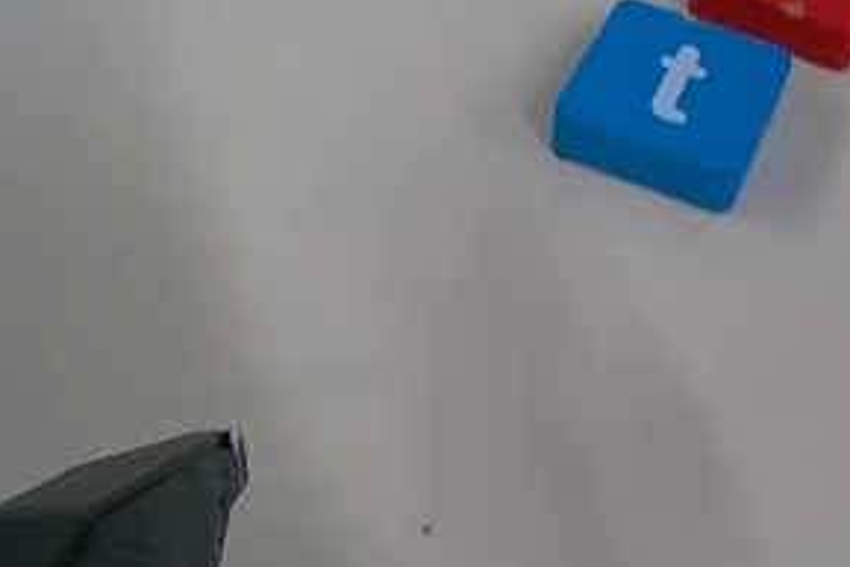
(1) In this picture, how far from the camera is the blue block?
A: 117 mm B: 188 mm
Solution: B: 188 mm
(2) how wide would u say the blue block is
A: 68 mm B: 144 mm C: 305 mm D: 32 mm
Solution: D: 32 mm
